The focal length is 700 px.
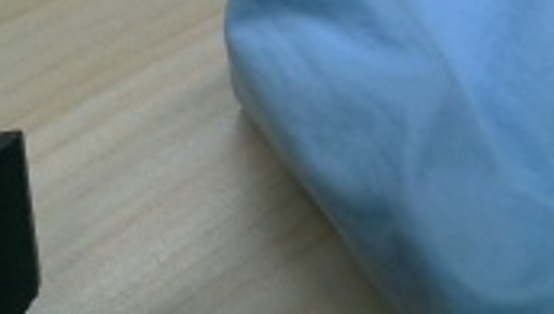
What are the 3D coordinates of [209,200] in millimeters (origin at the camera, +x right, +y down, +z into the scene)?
(-12, 7, 124)

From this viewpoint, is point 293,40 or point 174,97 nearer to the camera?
point 293,40

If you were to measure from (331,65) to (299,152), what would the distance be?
0.013 m

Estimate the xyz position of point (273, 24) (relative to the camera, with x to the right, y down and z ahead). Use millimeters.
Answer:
(0, -19, 100)

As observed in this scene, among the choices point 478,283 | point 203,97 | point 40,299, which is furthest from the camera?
point 203,97

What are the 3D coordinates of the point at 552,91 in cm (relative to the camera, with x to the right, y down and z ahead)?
(4.7, -1.1, 11.6)

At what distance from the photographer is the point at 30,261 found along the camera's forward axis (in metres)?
0.087

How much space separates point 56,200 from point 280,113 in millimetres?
49

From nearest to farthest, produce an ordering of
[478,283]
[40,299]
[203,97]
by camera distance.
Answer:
[478,283], [40,299], [203,97]

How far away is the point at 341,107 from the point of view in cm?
9.4

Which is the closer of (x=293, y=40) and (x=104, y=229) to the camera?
(x=293, y=40)

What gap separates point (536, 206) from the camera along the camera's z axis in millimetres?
100

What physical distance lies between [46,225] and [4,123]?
25mm

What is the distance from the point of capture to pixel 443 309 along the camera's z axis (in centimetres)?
8.4

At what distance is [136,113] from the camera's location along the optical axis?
135 mm

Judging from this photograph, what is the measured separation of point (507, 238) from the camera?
0.282 feet

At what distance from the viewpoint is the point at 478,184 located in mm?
92

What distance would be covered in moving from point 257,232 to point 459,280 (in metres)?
0.046

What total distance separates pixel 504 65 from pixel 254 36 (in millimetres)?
45

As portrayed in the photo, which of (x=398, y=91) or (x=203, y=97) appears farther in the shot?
(x=203, y=97)

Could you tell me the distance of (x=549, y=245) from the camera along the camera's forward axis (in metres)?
0.088

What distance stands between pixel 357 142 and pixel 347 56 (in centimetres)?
1.3

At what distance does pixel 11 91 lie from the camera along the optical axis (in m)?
0.138
